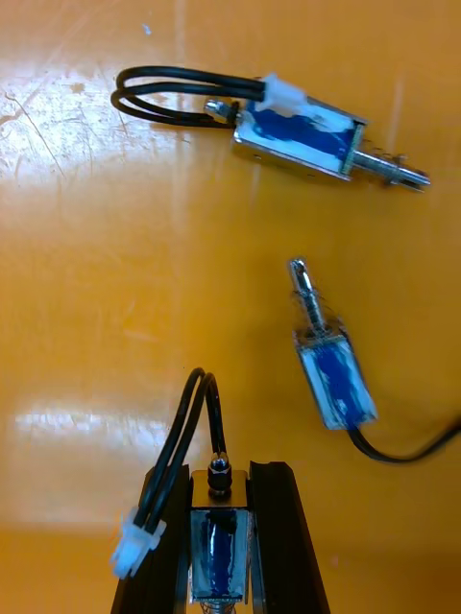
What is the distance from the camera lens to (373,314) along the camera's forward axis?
0.118 meters

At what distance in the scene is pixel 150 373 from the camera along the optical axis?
0.126 metres

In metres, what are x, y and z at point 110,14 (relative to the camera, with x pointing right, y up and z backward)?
(-0.029, 0.073, -0.096)

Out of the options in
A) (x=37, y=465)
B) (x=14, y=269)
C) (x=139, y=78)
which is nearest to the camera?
(x=139, y=78)

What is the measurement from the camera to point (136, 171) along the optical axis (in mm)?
108

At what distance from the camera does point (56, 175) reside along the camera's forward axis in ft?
0.355

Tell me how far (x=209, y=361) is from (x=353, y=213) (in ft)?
0.210

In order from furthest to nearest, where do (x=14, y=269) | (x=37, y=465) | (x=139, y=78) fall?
(x=37, y=465), (x=14, y=269), (x=139, y=78)

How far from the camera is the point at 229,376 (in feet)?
0.413

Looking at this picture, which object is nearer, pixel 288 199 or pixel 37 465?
pixel 288 199

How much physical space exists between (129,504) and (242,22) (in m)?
0.163

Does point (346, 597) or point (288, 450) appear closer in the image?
point (288, 450)

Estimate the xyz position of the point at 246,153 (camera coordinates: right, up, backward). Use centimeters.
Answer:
(0.7, 4.1, -10.5)

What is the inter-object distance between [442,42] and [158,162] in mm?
80

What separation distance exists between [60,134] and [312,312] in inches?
3.49

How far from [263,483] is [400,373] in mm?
62

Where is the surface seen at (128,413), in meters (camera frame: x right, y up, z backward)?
(-0.032, -0.040, -0.131)

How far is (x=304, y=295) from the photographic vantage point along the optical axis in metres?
0.113

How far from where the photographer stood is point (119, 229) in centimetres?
11.3

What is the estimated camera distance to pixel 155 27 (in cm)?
9.7

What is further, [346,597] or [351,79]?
[346,597]

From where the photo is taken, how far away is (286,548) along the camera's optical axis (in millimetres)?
73

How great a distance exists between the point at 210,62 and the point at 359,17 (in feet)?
0.129
